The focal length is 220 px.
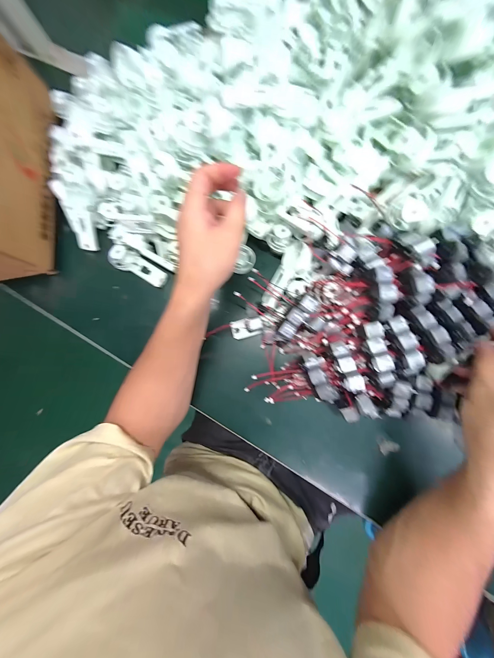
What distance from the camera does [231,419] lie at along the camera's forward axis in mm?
327

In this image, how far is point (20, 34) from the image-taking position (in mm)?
415

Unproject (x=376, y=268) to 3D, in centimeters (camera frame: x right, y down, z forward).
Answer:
(13.7, -6.4, 23.6)

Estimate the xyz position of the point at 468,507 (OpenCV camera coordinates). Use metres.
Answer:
(0.195, 0.157, 0.196)

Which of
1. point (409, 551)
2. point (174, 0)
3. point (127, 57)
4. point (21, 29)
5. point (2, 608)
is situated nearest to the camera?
point (2, 608)

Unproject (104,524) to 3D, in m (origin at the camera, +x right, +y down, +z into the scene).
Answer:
(-0.123, 0.169, 0.193)

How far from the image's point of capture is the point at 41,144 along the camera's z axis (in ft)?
1.227

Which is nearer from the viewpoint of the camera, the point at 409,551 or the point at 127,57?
the point at 409,551

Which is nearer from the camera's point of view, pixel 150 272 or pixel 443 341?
pixel 443 341

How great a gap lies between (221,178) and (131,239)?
0.182m

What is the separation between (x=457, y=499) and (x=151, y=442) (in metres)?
0.321

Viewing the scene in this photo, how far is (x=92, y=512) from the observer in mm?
193

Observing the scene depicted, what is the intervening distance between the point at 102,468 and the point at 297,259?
32.9cm

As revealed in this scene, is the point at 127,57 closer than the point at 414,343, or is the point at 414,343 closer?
the point at 414,343

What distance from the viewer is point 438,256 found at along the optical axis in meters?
0.236

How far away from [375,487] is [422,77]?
0.494 meters

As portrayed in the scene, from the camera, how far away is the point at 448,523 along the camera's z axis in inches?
8.12

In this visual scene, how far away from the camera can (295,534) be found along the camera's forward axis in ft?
1.224

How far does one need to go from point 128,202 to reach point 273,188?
197 mm

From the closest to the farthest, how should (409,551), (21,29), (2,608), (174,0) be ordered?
(2,608) → (409,551) → (21,29) → (174,0)

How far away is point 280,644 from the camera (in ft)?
0.596

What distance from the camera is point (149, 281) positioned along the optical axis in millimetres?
354

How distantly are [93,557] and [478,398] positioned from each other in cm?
34.8
